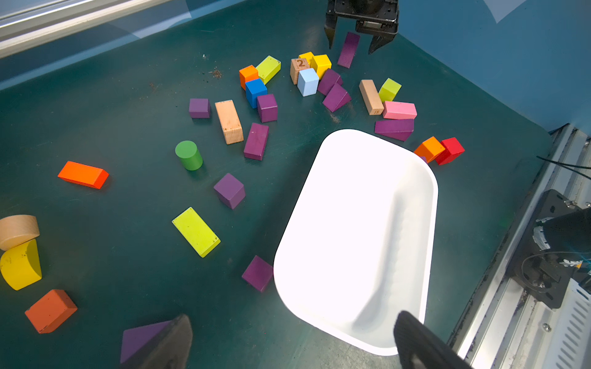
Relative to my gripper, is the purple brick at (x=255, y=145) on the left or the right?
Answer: Left
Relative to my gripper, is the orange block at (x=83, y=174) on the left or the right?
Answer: Left
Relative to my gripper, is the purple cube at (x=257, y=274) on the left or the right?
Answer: Left
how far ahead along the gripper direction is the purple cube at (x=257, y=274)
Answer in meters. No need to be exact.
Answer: 0.12 m
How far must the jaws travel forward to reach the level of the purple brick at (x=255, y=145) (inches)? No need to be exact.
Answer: 10 in
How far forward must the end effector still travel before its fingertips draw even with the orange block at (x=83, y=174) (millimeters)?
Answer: 202 mm
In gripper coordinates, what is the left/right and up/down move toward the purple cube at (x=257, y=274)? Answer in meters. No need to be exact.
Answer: Left: 0.04 m, down: 0.09 m
